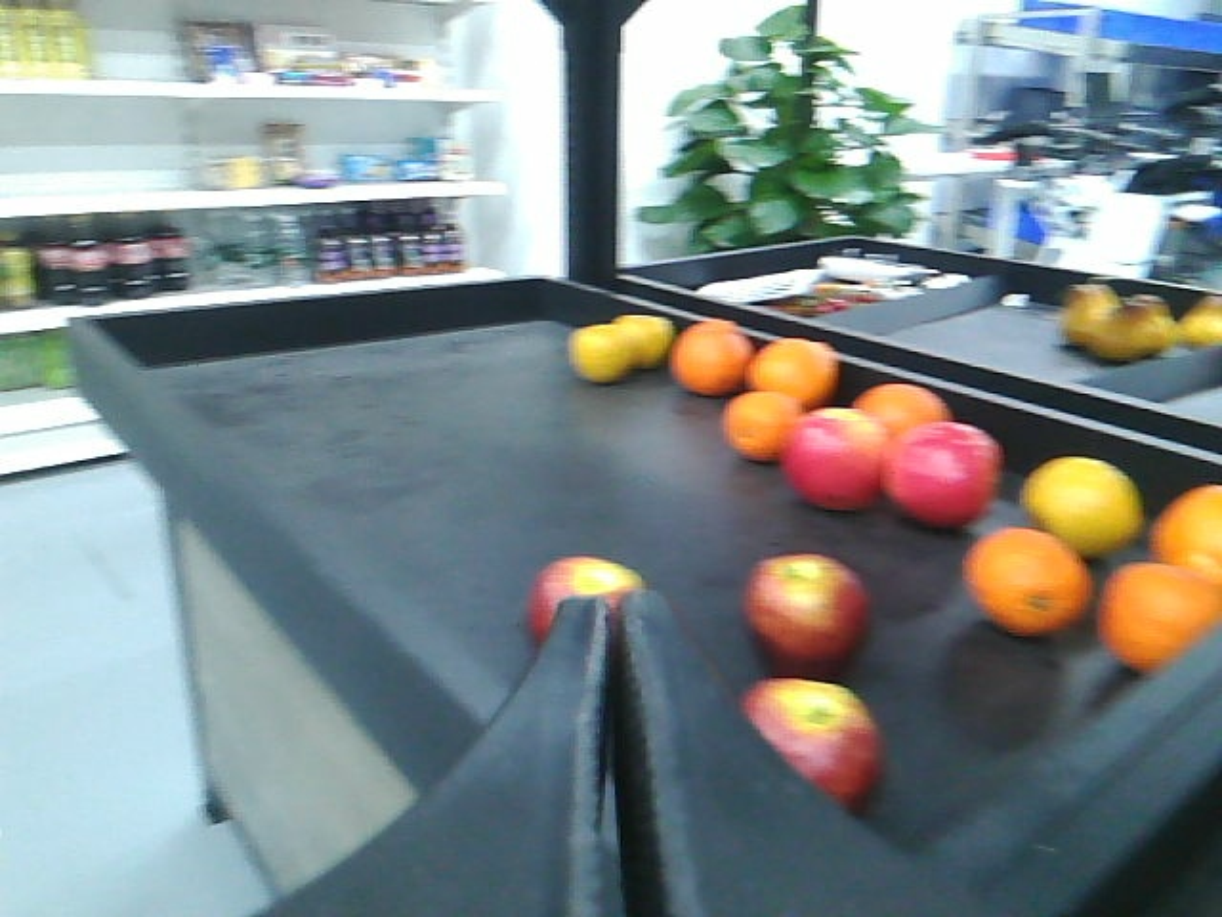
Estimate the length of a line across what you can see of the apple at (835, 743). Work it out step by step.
True span ≈ 6.9 cm
Endpoints: (770, 678), (875, 783)
Span in the image = sqrt((875 - 770)^2 + (783 - 678)^2) = 148 px
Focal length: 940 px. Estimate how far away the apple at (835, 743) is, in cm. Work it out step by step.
Depth = focal length * true span / span in the image = 940 * 6.9 / 148 = 43.8 cm
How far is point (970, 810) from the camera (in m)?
0.501
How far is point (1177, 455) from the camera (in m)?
0.848
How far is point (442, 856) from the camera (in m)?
0.064
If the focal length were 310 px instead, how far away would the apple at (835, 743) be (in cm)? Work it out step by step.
Depth = focal length * true span / span in the image = 310 * 6.9 / 148 = 14.5 cm
